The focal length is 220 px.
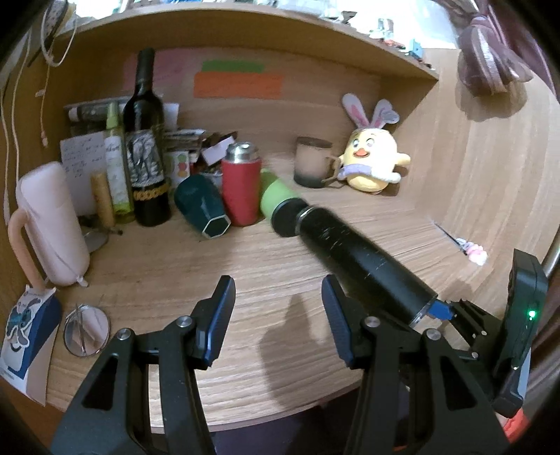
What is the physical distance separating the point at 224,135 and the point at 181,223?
0.699ft

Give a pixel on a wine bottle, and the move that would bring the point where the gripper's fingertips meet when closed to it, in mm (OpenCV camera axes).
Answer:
(145, 147), offset (-199, -153, 127)

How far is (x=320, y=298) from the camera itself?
23.4cm

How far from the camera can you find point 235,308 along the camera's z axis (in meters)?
0.212

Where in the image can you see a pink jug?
[53, 224]

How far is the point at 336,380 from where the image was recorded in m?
0.147

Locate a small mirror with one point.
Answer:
[86,329]

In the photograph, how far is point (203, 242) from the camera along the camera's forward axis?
30.7cm

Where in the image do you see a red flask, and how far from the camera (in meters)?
(240, 186), 0.314 meters

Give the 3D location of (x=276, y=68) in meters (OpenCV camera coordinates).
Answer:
(-0.008, -0.387, 0.419)

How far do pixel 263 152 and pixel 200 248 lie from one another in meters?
0.332

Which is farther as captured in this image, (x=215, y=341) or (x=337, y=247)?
(x=337, y=247)

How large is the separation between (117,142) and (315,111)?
0.475 meters

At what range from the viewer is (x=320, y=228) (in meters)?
0.266

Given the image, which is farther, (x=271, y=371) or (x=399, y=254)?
(x=399, y=254)

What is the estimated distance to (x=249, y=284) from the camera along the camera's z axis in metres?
0.246

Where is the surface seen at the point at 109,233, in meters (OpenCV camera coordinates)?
(-0.303, 0.011, 0.294)

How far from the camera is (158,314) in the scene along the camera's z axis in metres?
0.187

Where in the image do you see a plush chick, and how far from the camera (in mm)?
(371, 161), 482 mm

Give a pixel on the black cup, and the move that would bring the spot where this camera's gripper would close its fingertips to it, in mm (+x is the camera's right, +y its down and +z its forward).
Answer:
(361, 259), offset (85, -1, 81)

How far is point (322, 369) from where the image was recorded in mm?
158

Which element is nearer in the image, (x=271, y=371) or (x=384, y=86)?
(x=271, y=371)

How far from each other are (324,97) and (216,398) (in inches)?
25.09
